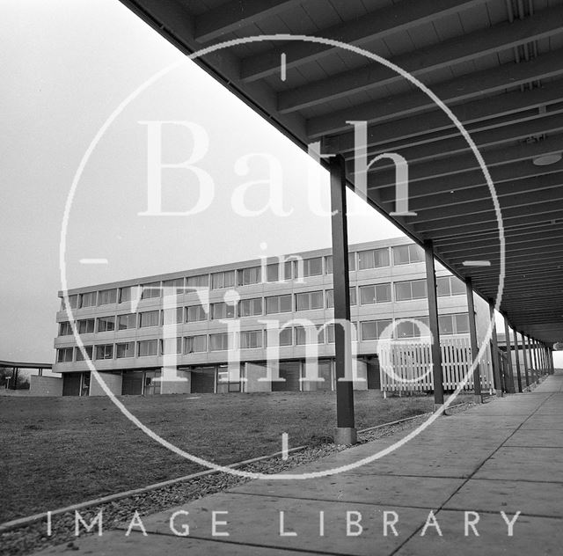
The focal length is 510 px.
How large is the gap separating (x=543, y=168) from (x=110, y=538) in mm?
9102

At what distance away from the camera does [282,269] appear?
47844 mm

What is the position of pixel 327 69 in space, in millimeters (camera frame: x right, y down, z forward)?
(592, -2665, 6527)

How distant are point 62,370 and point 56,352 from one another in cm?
290

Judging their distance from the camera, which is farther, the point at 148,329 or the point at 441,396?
the point at 148,329

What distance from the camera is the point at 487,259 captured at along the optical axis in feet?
51.3

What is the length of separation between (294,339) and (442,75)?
39.2m

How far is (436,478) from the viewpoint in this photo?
4.60 m

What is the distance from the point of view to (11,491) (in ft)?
14.6

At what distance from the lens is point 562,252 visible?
579 inches

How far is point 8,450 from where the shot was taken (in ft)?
23.3

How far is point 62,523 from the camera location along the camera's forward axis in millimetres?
3391

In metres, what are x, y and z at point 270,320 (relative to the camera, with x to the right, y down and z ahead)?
(-1.01, 3.94, 47.00)

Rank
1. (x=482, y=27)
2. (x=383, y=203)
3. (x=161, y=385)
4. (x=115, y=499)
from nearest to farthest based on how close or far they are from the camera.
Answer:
(x=115, y=499) → (x=482, y=27) → (x=383, y=203) → (x=161, y=385)

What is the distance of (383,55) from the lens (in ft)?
20.4

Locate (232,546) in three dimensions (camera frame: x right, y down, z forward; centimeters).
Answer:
(-27, 147, 279)

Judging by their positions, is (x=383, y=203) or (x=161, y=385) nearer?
(x=383, y=203)

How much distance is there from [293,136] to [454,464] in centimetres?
492

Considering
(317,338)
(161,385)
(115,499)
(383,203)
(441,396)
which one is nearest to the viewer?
(115,499)

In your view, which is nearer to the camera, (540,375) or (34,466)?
(34,466)

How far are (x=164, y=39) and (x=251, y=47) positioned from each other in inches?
42.8

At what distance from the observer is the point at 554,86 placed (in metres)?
6.73

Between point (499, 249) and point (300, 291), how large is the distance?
32112mm
